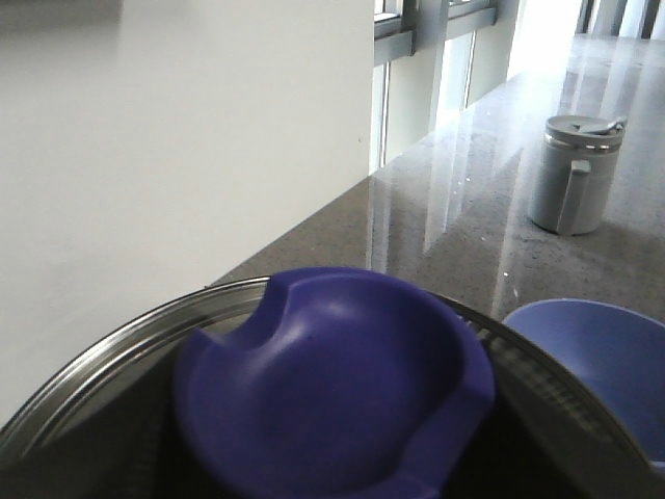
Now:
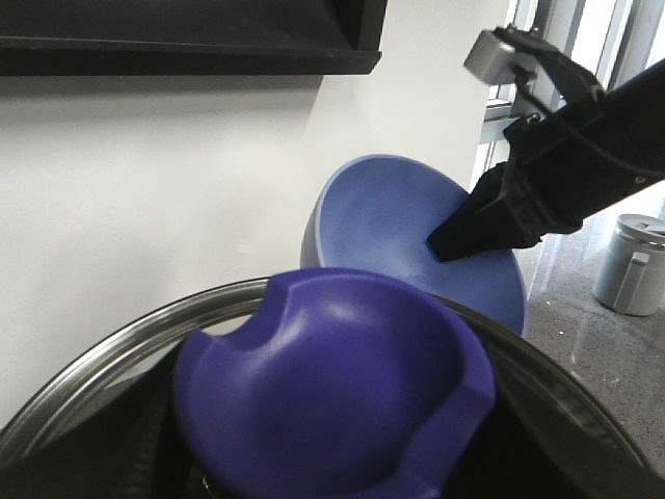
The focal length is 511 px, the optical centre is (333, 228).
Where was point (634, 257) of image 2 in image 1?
[573, 167]
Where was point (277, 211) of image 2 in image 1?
[102, 192]
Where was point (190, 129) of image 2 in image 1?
out of view
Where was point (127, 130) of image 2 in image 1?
out of view
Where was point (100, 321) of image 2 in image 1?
out of view
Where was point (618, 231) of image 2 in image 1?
[549, 138]
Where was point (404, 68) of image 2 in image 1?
out of view
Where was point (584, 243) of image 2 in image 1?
[505, 159]
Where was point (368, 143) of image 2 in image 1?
[225, 73]
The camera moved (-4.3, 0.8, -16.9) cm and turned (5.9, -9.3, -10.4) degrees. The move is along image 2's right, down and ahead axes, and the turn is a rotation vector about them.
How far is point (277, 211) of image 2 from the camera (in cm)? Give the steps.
In image 1: (102, 192)
Lens distortion: small
Without the rotation = (102, 192) rotated by (-5.9, 9.3, 10.4) degrees = (201, 214)
Disparity in x = 201 - 277 = -76 px
Pixels from centre = 201 - 333 = -132 px
Depth = (focal length * move right - pixels from centre * move ahead) / disparity = (511 * (-4.3) - (-132) * (-16.9)) / (-76) = (-2197.3 - 2230.8) / (-76) = -4428.1 / (-76) = 58.3 cm
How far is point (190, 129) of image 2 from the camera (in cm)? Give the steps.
In image 1: out of view, so can't triangulate
Estimated depth ~ 47.0 cm
